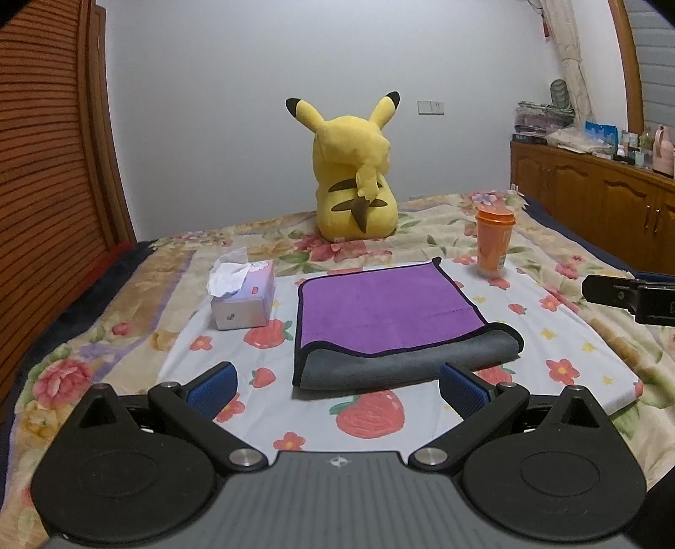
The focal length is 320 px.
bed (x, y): (561, 350)
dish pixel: no dish visible
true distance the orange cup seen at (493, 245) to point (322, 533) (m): 0.60
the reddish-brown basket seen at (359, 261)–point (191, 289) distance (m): not found
